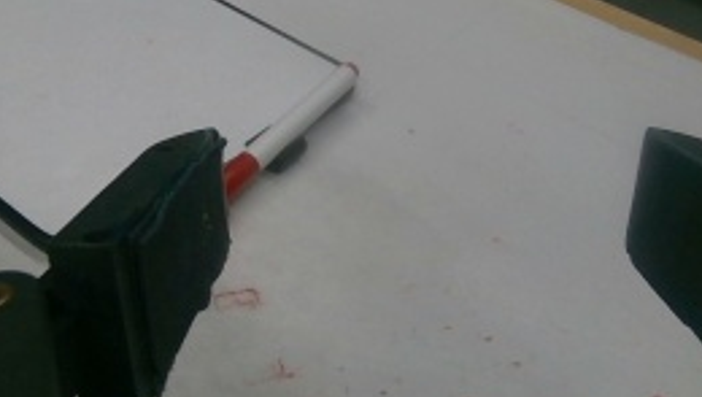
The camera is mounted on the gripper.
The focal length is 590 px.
**How much farther off is pixel [538, 176] than pixel [649, 338]? No need to be exact.**
56 mm

**depth of pixel [74, 47]
No need to be exact.**
263 mm

**Say the depth of the marker located at [292, 133]. No need to be exact.**
237 mm

**What depth would a depth sensor at the camera report for pixel [400, 193]? No need to be exact.**
237 mm

